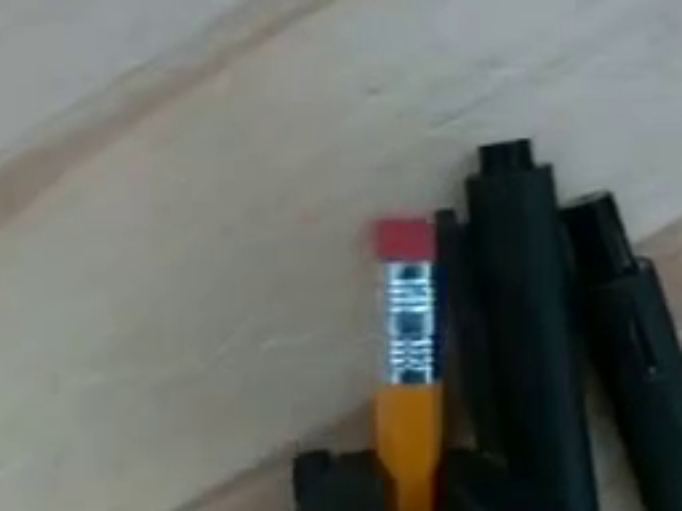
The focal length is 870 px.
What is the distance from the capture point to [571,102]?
95mm

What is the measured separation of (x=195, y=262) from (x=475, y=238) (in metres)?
0.030

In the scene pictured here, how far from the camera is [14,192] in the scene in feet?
0.299

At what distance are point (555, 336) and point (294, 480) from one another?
3.3 centimetres

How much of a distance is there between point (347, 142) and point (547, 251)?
0.024m

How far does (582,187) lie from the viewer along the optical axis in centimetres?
9.6

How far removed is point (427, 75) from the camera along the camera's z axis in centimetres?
9.4

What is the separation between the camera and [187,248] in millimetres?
93

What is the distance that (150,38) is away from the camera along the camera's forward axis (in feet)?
0.298

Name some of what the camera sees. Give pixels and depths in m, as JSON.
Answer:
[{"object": "orange pencil", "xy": [400, 376], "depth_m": 0.093}]

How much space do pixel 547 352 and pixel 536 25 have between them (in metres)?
0.035

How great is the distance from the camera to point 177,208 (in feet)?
0.304

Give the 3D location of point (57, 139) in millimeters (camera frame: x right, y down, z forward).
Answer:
(-30, -12, 91)

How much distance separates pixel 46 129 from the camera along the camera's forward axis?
0.091 meters

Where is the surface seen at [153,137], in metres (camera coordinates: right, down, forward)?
(-0.020, -0.012, 0.092)
